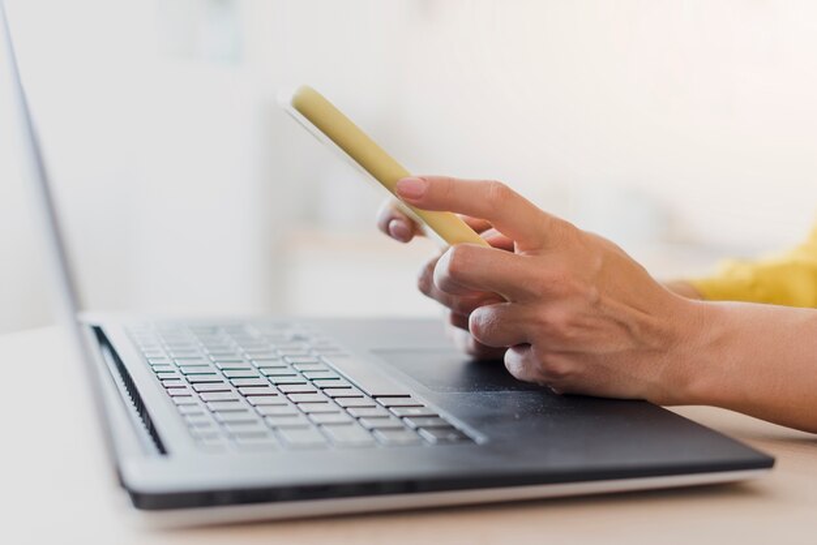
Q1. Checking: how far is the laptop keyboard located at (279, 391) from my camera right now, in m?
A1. 0.664 m or so.

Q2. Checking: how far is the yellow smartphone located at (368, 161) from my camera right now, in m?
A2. 0.691 m or so.

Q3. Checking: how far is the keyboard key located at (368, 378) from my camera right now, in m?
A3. 0.713 m or so.

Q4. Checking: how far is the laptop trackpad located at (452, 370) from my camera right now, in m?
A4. 0.775 m or so.

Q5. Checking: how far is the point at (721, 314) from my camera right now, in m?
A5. 0.735 m or so.

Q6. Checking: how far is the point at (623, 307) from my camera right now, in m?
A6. 0.716 m or so.

